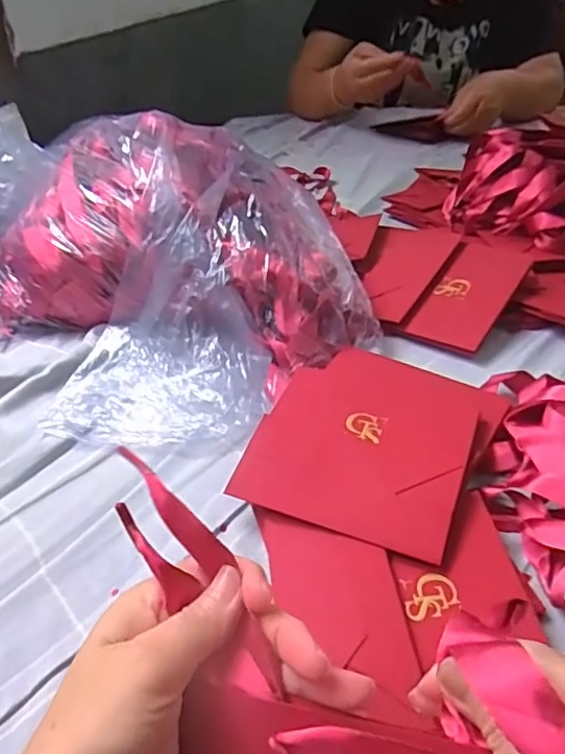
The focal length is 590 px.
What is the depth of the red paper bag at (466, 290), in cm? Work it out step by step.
Opposite edges: (501, 248), (437, 344)
Actual size ~ 11.2 cm
Size in pixels = sqrt((501 - 437)**2 + (344 - 248)**2) = 115 px
Distance = focal length * actual size / size in pixels = 590 * 11.2 / 115 = 57.5 cm
